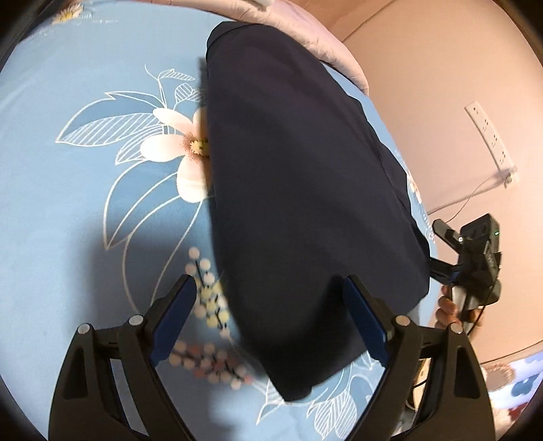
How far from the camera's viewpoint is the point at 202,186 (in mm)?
134

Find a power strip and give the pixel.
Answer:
[489, 135]

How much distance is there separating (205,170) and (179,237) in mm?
54

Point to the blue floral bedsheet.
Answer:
[68,221]

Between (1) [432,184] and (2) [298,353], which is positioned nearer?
(2) [298,353]

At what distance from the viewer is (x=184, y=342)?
0.293ft

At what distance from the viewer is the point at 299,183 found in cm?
13.6

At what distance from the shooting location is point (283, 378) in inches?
3.80

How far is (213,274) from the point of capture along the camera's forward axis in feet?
0.383

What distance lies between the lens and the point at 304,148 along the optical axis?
0.146m

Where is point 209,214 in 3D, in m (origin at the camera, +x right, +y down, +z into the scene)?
(-0.041, -0.004, 0.130)

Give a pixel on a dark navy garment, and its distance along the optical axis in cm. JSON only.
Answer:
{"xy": [299, 189], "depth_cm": 13.4}

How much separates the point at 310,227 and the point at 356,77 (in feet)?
2.265

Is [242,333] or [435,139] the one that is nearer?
[242,333]

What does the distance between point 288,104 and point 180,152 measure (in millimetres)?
99

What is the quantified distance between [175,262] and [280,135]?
0.362 ft

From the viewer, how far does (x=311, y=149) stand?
0.487ft

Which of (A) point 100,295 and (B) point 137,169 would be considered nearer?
(A) point 100,295

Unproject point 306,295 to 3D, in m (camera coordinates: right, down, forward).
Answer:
(0.019, 0.043, 0.113)

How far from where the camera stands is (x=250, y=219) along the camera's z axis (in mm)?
121
